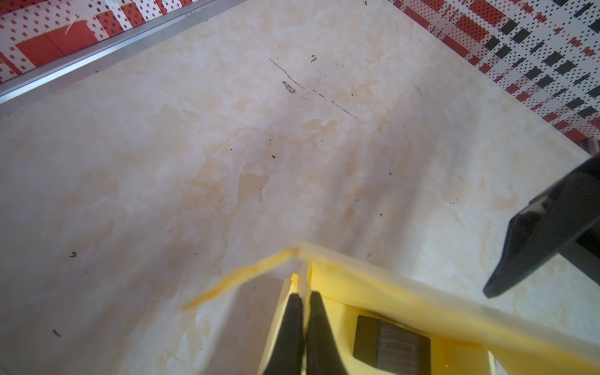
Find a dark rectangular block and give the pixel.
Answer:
[391, 344]

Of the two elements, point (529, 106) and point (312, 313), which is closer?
point (312, 313)

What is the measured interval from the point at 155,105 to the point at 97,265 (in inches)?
5.91

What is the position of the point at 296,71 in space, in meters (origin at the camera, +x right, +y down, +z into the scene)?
(-0.012, -0.151, 0.302)

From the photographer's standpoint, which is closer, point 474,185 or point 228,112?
point 228,112

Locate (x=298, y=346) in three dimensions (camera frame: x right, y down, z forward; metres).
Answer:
(-0.002, 0.046, 0.065)

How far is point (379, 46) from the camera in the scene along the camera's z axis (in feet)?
1.266

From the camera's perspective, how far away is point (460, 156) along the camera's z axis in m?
0.330

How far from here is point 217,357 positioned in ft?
0.525

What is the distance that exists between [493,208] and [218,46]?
0.439m

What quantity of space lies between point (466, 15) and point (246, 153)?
573 millimetres

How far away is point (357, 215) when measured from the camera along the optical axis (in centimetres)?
24.0

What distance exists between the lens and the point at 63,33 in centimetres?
23.4

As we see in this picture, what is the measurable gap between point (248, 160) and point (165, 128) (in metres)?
0.089

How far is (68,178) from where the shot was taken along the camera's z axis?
0.583 feet

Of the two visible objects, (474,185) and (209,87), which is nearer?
(209,87)

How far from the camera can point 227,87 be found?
0.259 m

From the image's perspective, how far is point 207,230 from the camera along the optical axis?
192 mm
